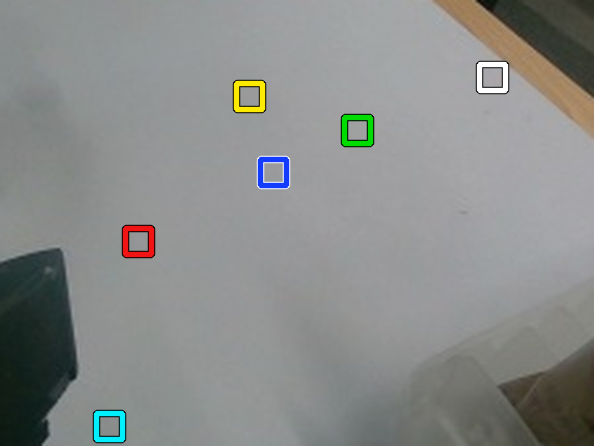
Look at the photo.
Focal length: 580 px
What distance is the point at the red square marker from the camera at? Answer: Approx. 32.9 centimeters
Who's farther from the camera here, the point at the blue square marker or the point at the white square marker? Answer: The point at the white square marker
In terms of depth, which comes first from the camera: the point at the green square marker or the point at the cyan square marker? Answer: The point at the cyan square marker
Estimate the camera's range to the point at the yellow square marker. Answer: Approx. 40.9 centimeters
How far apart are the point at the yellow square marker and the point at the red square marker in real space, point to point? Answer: Approx. 14.1 centimeters
